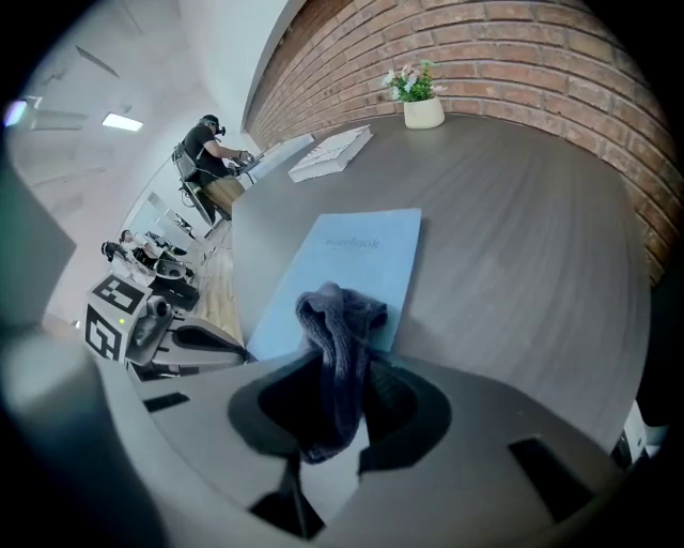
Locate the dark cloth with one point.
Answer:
(340, 321)

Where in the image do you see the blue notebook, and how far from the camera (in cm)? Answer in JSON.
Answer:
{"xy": [359, 252], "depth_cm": 17.3}

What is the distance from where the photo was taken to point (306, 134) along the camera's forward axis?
1.151m

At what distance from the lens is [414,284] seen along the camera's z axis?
0.454 feet

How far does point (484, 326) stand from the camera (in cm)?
9.5

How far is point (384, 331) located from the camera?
12.2 centimetres

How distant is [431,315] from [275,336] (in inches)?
6.11

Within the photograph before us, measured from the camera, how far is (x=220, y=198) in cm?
119.1

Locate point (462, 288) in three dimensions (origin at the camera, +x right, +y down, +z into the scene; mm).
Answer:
(103, 15, 118)

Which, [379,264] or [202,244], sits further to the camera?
[202,244]

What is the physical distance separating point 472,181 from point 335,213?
0.212m

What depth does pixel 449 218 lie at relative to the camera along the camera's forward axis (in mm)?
157

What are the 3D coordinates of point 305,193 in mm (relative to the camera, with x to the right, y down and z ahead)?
(-83, -180, 349)

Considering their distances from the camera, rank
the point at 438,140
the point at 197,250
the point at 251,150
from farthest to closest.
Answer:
the point at 197,250 > the point at 251,150 > the point at 438,140

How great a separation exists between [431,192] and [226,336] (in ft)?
1.105

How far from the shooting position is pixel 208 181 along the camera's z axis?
3.432ft

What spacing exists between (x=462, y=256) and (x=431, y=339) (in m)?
0.084

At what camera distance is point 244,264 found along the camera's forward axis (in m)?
0.288

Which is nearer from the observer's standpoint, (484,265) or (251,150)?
(484,265)
